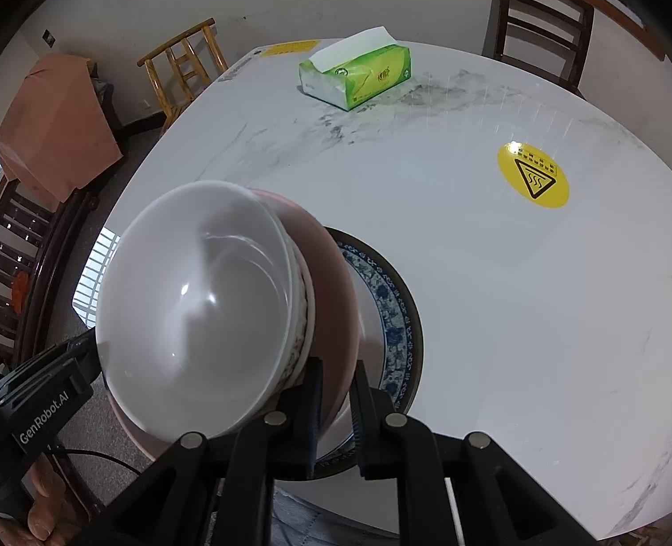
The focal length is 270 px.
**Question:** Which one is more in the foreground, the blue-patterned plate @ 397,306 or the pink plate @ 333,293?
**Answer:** the pink plate

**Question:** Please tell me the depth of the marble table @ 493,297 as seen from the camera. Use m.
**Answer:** 0.200 meters

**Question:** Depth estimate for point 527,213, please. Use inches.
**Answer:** 8.7 inches

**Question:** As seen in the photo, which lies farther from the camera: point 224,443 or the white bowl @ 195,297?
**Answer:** the white bowl @ 195,297

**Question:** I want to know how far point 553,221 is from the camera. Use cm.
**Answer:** 21.2 centimeters

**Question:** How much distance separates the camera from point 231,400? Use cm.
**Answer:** 12.0 centimeters

